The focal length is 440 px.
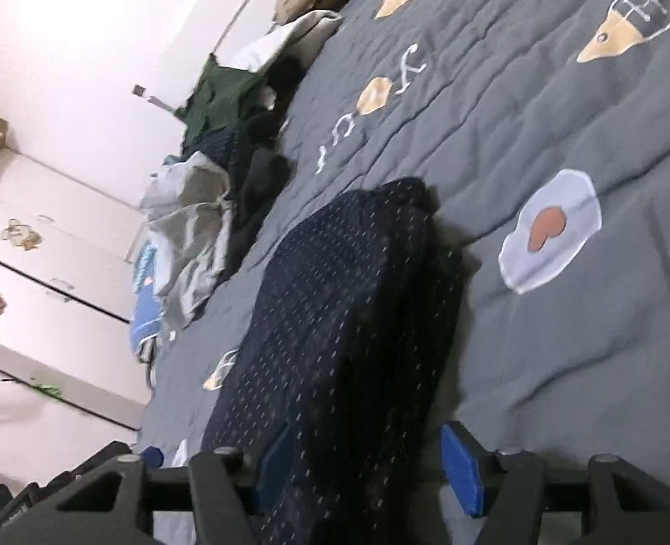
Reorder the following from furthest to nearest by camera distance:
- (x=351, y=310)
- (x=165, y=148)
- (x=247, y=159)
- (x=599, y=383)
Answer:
1. (x=165, y=148)
2. (x=247, y=159)
3. (x=351, y=310)
4. (x=599, y=383)

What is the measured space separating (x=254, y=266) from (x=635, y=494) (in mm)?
577

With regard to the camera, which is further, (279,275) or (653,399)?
(279,275)

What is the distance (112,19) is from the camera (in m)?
1.640

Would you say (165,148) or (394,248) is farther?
(165,148)

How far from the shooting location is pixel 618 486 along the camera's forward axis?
65 millimetres

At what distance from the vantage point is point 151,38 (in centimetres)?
173.2

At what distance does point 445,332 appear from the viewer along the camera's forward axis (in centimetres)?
22.7

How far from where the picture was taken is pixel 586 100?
209 mm

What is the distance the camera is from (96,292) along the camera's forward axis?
2.146 metres

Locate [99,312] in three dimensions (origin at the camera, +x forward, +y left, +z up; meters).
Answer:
(2.101, 1.244, -0.176)

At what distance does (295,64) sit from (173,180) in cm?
63.2

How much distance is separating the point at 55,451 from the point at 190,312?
77.40 inches

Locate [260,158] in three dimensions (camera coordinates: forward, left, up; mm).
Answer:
(683, 118, 181)

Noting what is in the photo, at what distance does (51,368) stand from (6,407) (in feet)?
1.637

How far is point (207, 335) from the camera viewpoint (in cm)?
66.9

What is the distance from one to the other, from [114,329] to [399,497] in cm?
227.0

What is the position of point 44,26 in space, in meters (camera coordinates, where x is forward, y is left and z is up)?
(1.614, 1.470, 1.282)

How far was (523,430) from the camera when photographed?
16.3 cm

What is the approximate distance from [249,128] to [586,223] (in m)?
0.729

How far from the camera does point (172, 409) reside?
0.692m

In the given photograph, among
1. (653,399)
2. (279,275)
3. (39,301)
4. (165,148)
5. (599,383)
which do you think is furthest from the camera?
(165,148)

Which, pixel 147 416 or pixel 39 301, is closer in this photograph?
pixel 147 416
